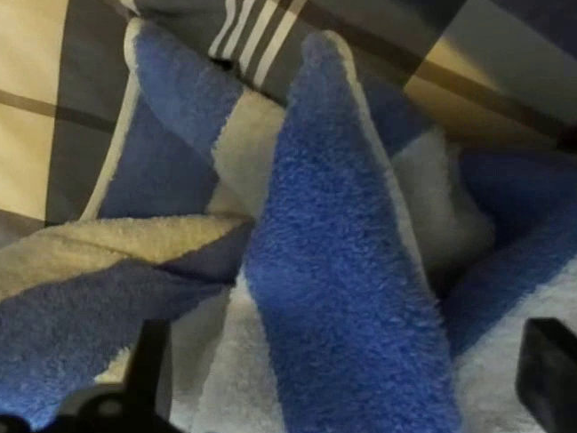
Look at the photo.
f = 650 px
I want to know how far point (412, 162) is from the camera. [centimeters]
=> Measured from the camera, point (412, 162) is 25.8 cm away.
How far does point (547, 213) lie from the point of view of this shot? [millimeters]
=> Seen from the camera, point (547, 213) lies at a depth of 259 mm.
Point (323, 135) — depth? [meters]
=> The estimated depth of point (323, 135) from the camera is 0.230 m.
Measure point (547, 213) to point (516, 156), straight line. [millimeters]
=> The real-world distance between point (547, 213) and point (516, 156) is approximately 41 mm.
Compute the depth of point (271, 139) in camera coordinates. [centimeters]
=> Point (271, 139) has a depth from the camera of 33.2 cm.
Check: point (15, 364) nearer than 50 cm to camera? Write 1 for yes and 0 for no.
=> 1
